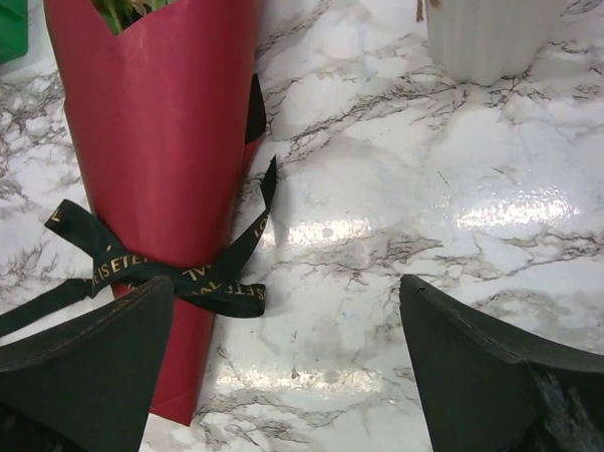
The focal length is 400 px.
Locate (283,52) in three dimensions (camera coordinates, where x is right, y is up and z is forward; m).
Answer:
(-0.016, 0.151, 0.344)

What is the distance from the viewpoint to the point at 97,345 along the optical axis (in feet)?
0.307

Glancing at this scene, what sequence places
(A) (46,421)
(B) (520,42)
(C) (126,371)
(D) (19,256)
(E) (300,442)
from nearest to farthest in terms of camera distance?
(A) (46,421), (C) (126,371), (B) (520,42), (E) (300,442), (D) (19,256)

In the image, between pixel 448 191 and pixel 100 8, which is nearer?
pixel 448 191

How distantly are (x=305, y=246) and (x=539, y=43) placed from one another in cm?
21.0

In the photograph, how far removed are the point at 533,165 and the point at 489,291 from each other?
0.091 m

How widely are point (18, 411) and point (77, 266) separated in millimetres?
386

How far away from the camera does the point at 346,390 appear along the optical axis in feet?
0.983

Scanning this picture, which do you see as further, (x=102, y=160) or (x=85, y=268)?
(x=85, y=268)

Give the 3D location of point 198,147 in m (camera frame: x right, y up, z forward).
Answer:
(-0.075, 0.057, 0.287)

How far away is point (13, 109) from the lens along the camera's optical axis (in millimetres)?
462

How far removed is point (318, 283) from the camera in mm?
315

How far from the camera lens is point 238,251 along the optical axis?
11.75 inches

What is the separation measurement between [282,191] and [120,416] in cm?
24.4

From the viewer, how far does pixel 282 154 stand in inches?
13.22

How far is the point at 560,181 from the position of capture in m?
0.263

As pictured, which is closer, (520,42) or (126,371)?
(126,371)

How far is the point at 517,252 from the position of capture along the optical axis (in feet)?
0.880

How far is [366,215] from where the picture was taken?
30.6 cm

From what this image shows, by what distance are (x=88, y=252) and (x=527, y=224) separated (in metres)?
0.330

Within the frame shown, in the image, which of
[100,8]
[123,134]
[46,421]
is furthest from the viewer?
[100,8]

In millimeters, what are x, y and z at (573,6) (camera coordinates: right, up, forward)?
(186, 151, 270)

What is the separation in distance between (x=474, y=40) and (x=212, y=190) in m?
0.200
